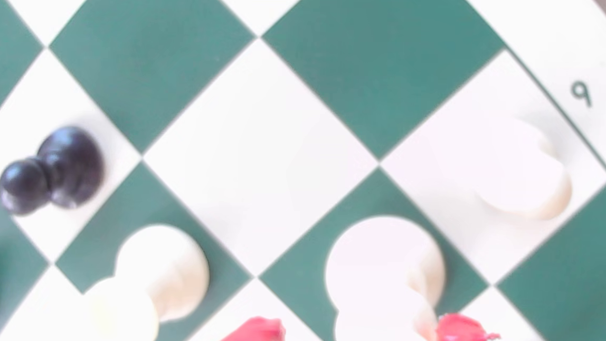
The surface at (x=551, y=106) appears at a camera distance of 0.129 meters.
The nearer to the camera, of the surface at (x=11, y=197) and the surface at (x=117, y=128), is the surface at (x=11, y=197).
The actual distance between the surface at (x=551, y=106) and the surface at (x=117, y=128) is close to 0.094 meters.
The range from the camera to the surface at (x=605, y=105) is 0.128 meters.
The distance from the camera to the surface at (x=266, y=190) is 0.138 meters.
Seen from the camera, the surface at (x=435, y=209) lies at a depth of 0.135 meters.
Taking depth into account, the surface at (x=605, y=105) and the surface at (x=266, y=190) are 0.075 meters apart.
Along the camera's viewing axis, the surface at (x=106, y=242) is 0.144 meters out.
